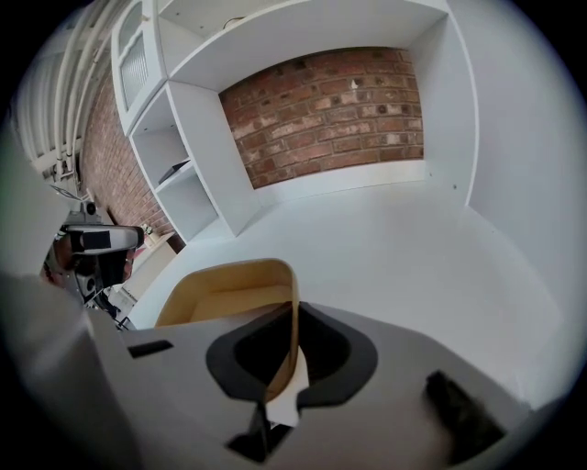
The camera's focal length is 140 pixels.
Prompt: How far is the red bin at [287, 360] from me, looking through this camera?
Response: This image doesn't seem to have a red bin in it.

Prompt: Locate a brick wall with one point.
Response: [330, 111]

Prompt: Depth of the spot at [374, 239] from the viewer?
Response: ~259 mm

Prompt: Estimate the distance from the camera to the spot at [297, 238].
Response: ~335 mm

